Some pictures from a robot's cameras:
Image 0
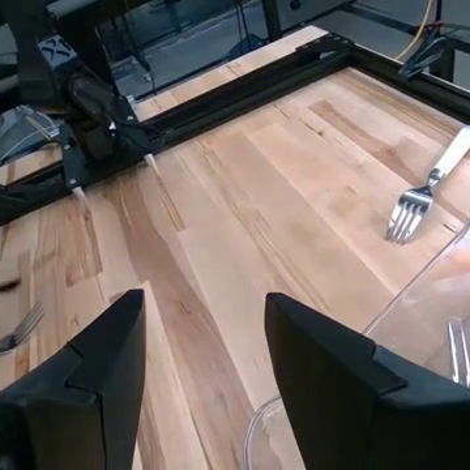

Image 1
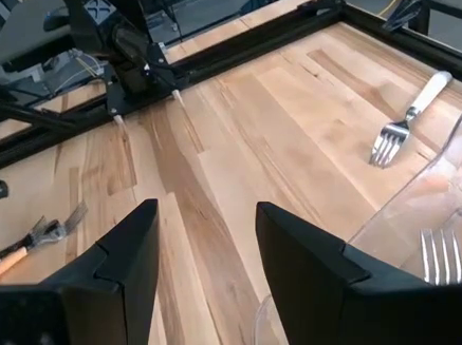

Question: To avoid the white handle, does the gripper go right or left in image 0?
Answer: left

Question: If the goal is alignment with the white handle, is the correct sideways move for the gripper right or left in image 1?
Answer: right

